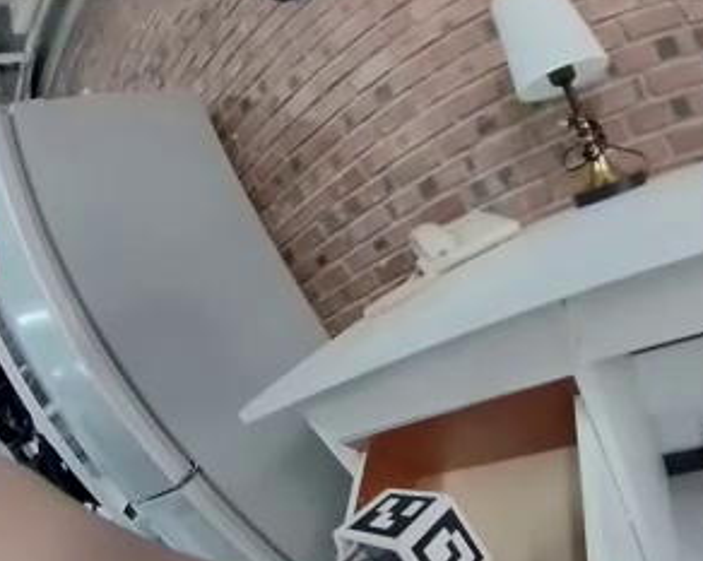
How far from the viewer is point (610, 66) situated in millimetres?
558

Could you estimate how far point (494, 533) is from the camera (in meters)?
0.311

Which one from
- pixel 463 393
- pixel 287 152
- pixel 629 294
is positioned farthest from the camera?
pixel 287 152

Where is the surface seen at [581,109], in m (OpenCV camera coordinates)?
(0.338, -0.307, 0.521)

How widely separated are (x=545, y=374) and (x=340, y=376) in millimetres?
159

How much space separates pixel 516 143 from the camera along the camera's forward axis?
27.43 inches

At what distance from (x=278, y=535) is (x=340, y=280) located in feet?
2.114

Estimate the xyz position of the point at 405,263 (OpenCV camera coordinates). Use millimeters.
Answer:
(128, -43, 916)

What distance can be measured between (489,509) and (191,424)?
1.902 ft

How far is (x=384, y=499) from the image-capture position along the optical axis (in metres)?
0.277

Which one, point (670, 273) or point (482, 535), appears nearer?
point (670, 273)

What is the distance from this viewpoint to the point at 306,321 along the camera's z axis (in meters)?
1.002

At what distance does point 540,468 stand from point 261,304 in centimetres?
74.8

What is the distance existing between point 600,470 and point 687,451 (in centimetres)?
68.7

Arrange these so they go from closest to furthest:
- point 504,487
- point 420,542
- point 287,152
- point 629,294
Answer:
point 629,294 < point 420,542 < point 504,487 < point 287,152

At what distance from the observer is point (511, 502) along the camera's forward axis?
32.5 cm

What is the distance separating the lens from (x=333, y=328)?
1.116 metres

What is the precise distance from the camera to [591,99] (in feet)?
1.947

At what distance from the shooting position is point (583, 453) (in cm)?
21.8

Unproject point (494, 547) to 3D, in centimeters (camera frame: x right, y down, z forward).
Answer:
(13.4, 28.4, 29.8)

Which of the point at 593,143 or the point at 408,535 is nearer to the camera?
the point at 408,535

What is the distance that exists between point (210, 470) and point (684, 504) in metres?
1.050
